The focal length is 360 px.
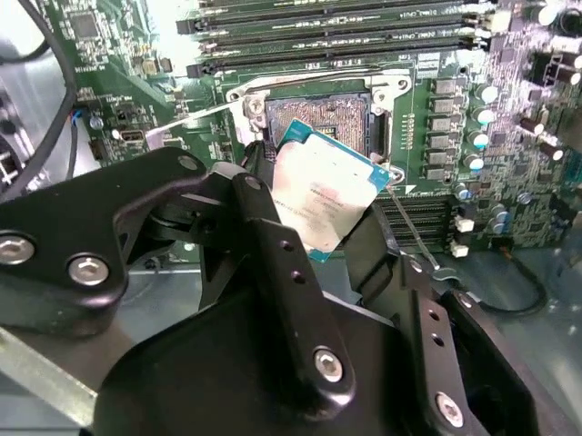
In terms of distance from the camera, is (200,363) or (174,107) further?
(174,107)

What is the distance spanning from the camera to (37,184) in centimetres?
25.7

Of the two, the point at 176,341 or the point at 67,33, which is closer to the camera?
the point at 176,341

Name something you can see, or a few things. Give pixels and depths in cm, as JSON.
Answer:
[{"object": "cpu", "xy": [320, 194], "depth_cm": 15.0}, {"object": "dark socket", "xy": [318, 113], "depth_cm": 20.7}]

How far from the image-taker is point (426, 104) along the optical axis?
0.20m

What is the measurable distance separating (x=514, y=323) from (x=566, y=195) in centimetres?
8.8

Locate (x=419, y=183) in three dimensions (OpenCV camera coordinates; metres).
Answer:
(0.083, -0.020, 0.229)

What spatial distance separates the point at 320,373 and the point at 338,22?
175mm

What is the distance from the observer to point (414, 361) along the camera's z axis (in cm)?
7.9

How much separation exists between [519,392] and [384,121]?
0.512 ft

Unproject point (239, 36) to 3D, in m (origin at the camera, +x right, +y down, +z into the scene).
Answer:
(-0.026, -0.093, 0.187)

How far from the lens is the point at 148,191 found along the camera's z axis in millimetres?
88

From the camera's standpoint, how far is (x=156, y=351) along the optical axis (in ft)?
0.20

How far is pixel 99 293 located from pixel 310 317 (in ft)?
0.13

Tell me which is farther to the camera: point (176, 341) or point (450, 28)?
point (450, 28)

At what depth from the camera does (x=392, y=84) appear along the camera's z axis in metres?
0.20

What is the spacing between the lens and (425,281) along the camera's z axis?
11.7 centimetres

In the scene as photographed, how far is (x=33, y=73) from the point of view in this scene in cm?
21.9
